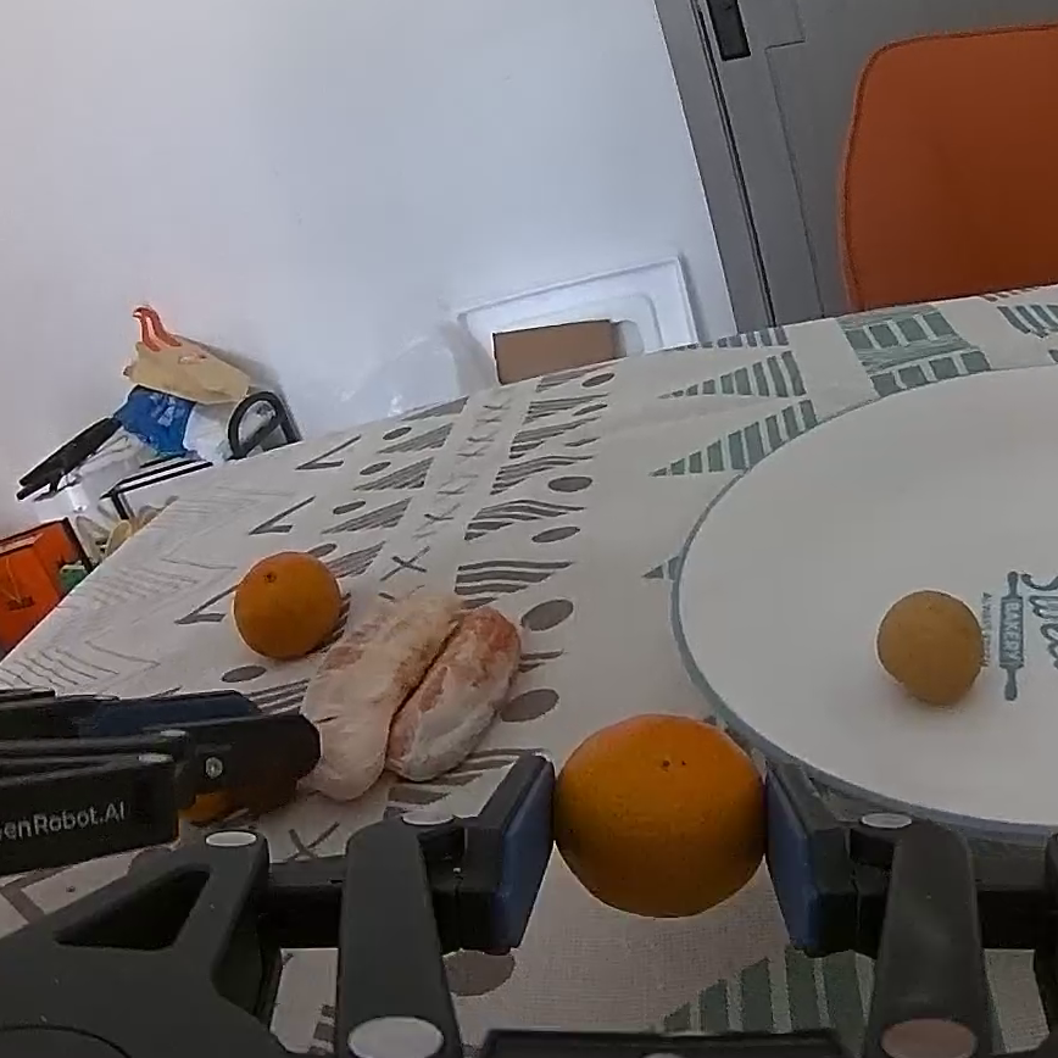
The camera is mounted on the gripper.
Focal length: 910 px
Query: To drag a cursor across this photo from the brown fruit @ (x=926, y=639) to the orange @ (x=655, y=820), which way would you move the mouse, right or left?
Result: left
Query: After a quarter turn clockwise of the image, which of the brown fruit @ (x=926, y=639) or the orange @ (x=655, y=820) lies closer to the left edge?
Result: the orange
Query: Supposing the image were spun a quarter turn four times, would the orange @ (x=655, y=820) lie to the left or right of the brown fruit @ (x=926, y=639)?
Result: left
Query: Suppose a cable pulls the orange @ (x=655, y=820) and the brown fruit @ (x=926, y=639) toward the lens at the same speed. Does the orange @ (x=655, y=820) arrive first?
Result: yes
